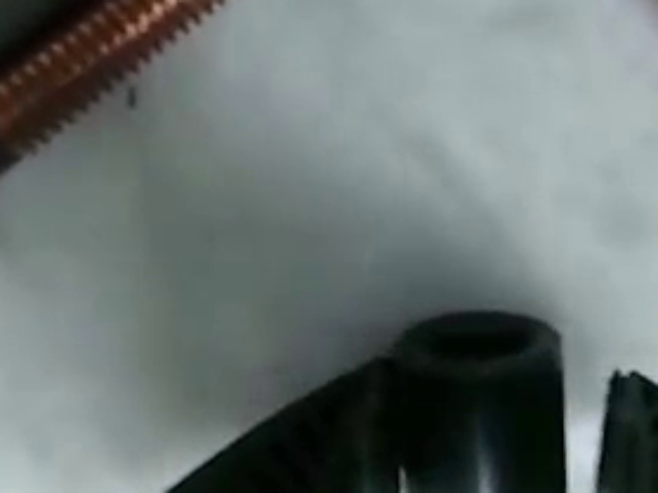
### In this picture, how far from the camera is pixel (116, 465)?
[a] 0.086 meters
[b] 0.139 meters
b

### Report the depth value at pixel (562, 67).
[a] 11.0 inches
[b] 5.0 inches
b

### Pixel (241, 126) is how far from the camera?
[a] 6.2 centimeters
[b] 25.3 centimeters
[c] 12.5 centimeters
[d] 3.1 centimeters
c

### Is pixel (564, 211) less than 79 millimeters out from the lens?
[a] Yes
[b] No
b

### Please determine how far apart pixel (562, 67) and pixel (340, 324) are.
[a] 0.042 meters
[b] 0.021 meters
a

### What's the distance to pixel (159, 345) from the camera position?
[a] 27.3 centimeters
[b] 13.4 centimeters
b

